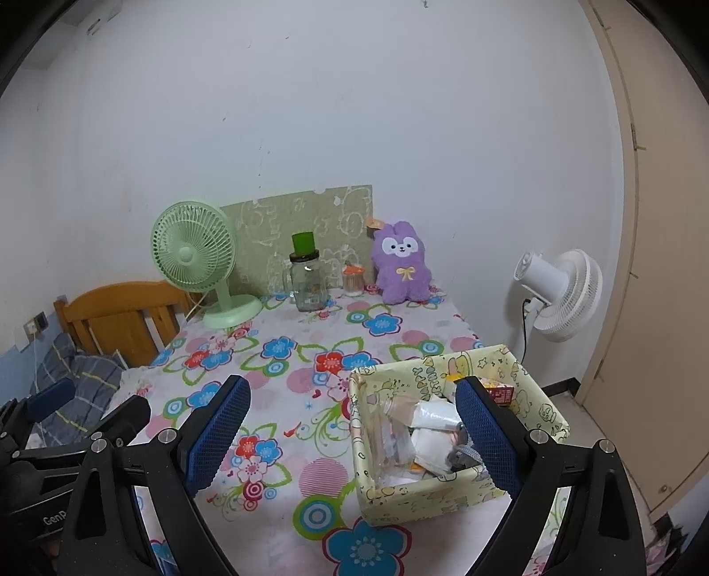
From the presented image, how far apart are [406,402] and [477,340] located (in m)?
0.286

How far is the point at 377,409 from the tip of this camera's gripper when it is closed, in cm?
19.8

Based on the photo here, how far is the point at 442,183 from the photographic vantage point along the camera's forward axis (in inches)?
26.75

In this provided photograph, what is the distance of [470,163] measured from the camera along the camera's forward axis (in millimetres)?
654

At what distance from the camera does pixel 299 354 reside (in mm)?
505

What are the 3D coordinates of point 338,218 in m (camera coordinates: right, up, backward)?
(-0.037, 0.232, -0.718)

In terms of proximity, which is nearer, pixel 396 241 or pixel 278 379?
pixel 278 379

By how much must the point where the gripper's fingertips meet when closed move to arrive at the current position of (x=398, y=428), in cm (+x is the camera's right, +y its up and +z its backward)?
(4.6, -9.1, -12.9)

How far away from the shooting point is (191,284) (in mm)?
548

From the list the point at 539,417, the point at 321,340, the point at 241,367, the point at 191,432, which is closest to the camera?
the point at 191,432

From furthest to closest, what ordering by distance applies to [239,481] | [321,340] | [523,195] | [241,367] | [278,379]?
1. [523,195]
2. [321,340]
3. [241,367]
4. [278,379]
5. [239,481]

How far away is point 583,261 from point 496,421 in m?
0.771

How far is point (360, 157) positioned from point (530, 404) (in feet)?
2.190

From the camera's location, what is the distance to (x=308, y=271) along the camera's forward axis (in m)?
0.633

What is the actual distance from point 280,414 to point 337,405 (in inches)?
3.39

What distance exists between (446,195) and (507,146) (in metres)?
0.268

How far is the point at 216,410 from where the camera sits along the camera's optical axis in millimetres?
84

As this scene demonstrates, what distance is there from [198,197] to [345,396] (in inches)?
26.94

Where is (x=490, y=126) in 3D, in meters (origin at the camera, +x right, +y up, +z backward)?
(0.406, 0.519, -0.600)

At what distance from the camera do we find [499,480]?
6.5cm

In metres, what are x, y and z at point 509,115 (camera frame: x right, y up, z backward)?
(0.476, 0.569, -0.578)

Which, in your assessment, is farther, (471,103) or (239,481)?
(471,103)

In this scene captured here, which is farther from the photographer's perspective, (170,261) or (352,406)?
(170,261)

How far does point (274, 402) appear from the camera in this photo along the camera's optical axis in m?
0.393

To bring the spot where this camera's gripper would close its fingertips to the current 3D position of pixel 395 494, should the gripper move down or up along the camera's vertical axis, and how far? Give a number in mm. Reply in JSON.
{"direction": "down", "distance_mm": 100}

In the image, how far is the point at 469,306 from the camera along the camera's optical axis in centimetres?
84.0

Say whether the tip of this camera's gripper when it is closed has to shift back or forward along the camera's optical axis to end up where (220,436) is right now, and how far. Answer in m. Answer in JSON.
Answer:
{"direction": "back", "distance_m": 0.049}
